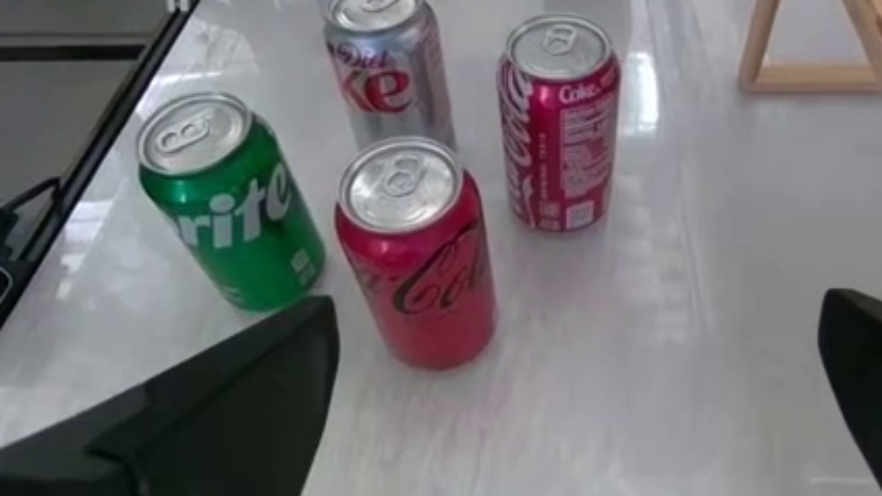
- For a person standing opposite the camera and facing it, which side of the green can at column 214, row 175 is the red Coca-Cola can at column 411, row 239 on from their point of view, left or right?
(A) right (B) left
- B
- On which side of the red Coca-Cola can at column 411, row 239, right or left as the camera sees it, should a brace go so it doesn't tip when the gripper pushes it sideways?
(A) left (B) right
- A
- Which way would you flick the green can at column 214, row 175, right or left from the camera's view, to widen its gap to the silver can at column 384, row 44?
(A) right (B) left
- B
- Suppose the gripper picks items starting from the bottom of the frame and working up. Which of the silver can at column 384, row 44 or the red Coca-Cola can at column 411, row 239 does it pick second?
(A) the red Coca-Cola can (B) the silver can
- B
